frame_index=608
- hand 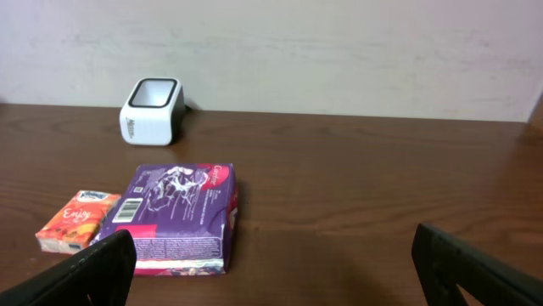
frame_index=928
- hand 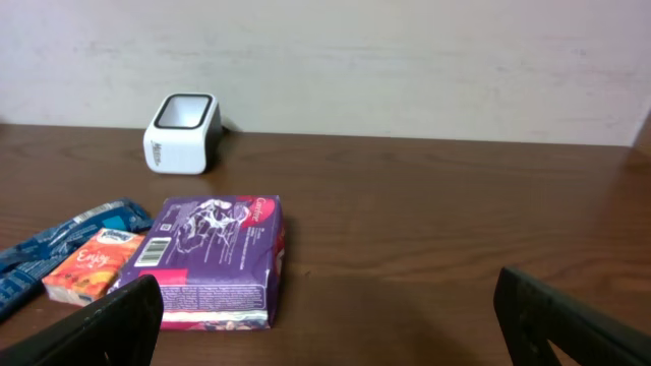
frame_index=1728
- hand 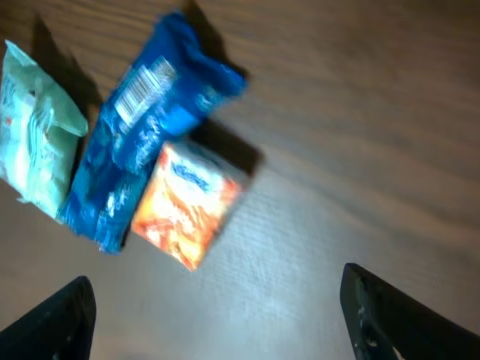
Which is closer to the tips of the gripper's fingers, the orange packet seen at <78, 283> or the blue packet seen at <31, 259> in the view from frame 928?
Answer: the orange packet
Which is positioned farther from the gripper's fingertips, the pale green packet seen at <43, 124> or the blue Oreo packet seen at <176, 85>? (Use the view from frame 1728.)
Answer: the pale green packet
